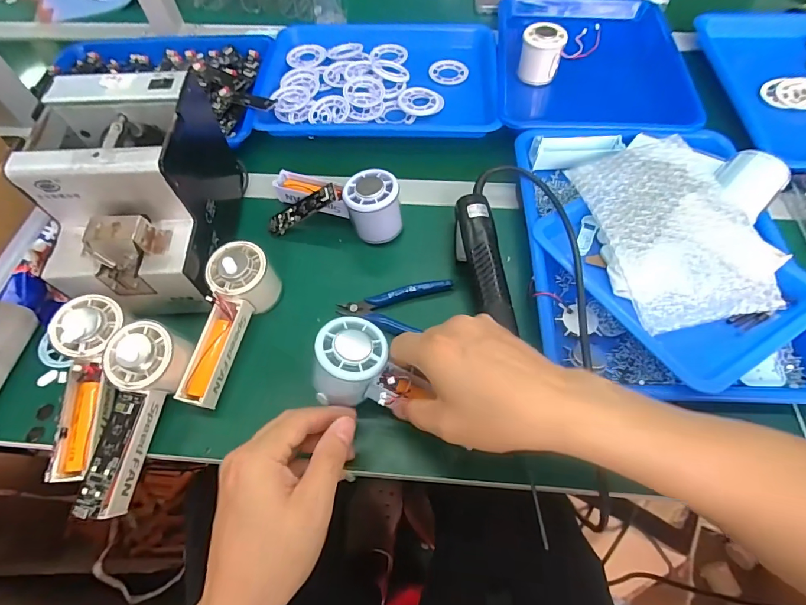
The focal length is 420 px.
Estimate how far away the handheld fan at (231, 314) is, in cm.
39.4
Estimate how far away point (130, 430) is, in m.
0.33
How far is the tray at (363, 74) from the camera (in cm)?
61.5
